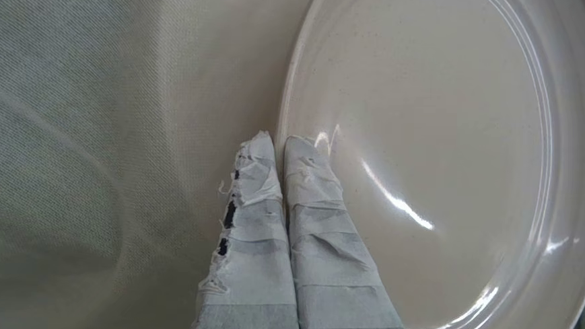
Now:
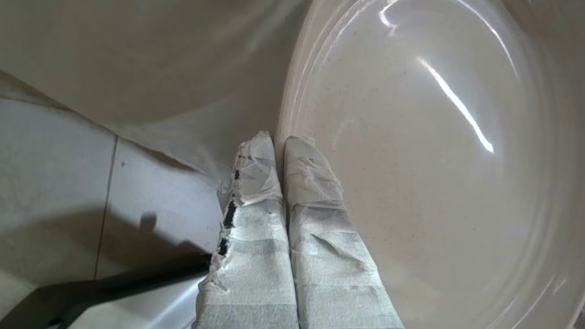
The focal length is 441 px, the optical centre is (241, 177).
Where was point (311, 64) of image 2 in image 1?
moved
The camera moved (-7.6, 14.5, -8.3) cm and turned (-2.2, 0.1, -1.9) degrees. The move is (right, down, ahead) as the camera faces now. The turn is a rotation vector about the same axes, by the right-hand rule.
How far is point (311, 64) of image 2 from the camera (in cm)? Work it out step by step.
Match in image 1: it moved, so can't triangulate
Estimated depth ≈ 15.9 cm
